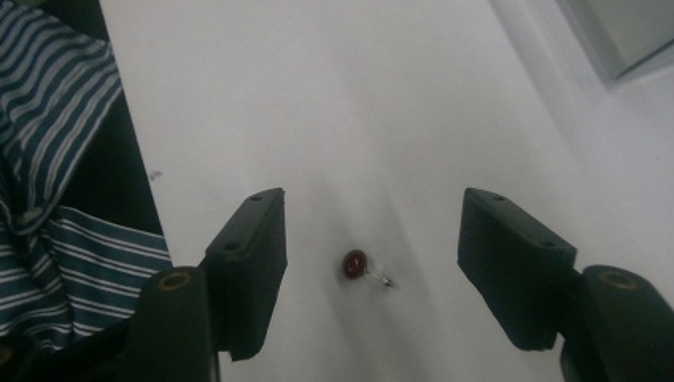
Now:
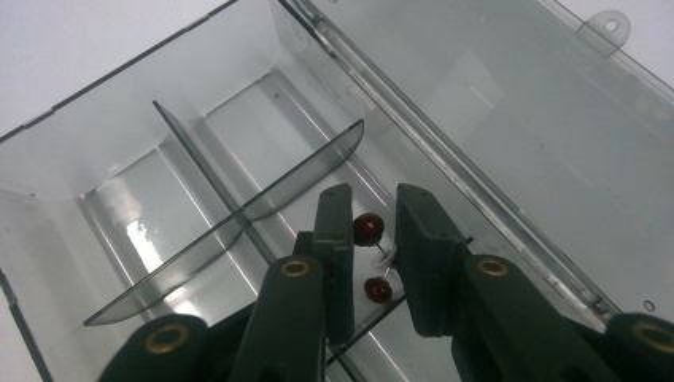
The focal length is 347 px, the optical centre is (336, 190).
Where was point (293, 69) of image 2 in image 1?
out of view
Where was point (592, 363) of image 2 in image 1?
on the gripper
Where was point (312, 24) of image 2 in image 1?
out of view
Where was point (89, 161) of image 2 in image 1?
out of view
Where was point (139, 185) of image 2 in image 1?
out of view
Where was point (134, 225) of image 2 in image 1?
out of view
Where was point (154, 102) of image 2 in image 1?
out of view
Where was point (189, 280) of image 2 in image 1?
out of view
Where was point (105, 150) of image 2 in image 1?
out of view
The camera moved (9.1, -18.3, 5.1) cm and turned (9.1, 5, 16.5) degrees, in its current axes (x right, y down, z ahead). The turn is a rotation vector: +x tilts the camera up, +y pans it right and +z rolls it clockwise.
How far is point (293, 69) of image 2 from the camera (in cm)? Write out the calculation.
In image 1: out of view, so can't triangulate
Estimated depth ≈ 16.4 cm
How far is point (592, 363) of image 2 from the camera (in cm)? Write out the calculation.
In image 1: it moves with the camera, so can't triangulate
Estimated depth ≈ 4.7 cm
